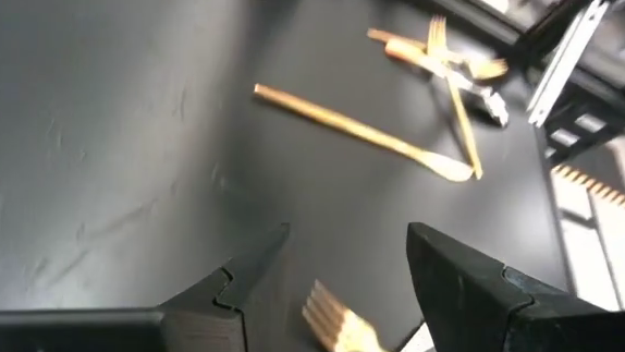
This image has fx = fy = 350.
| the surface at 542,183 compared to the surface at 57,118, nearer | the surface at 57,118 |
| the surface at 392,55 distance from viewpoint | 38.0 cm |
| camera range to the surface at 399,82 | 36.2 cm |
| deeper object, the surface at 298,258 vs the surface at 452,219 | the surface at 452,219 |
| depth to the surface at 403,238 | 27.4 cm |
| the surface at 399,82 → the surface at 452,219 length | 15.1 cm |
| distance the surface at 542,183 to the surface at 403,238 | 21.4 cm |
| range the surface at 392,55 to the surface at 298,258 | 25.5 cm |
